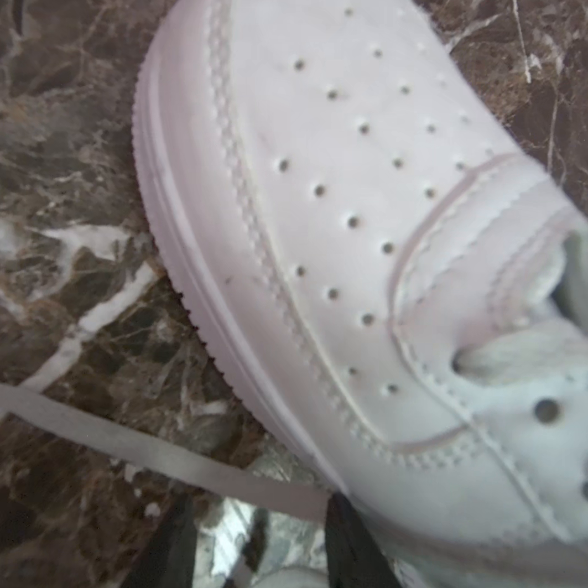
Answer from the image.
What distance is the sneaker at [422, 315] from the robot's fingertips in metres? It's 0.066 m.
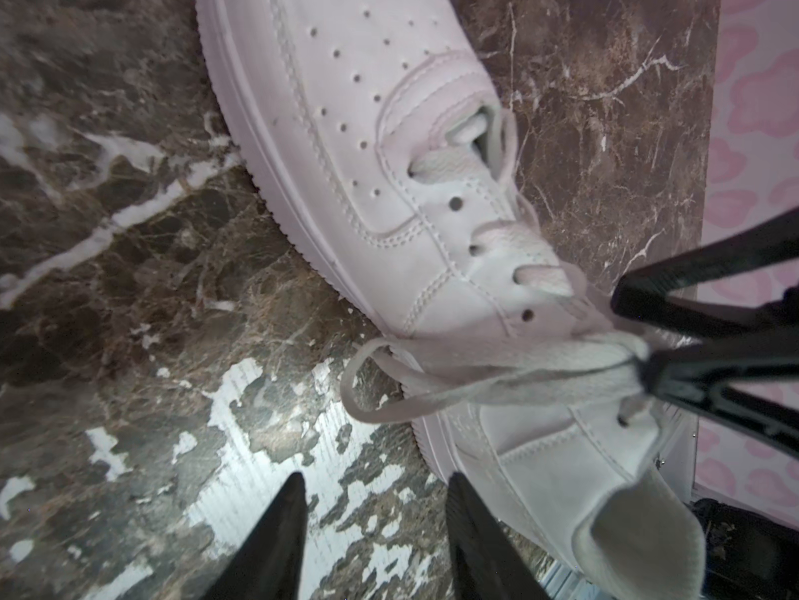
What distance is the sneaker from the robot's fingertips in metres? It's 0.097 m.
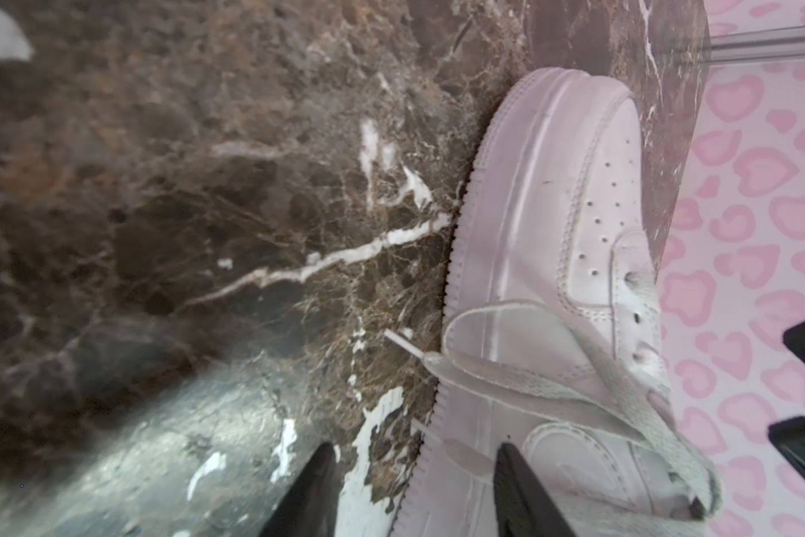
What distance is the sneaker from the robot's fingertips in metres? It's 0.070 m.
